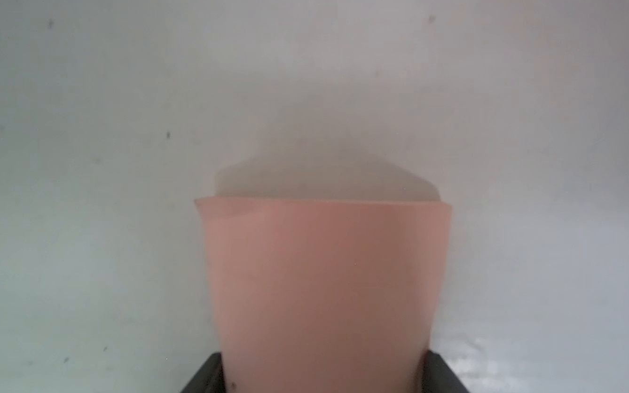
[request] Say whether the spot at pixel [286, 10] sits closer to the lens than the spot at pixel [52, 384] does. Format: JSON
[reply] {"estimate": true}
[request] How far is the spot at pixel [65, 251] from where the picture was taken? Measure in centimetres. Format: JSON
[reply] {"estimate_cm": 9.7}
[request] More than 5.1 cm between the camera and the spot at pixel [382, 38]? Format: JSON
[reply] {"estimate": true}
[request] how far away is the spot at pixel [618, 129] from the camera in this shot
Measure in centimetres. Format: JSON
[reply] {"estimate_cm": 7.9}
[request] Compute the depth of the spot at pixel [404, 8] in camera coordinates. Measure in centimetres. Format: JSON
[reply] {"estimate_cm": 8.0}
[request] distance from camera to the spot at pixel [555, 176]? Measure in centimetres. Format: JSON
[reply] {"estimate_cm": 8.2}
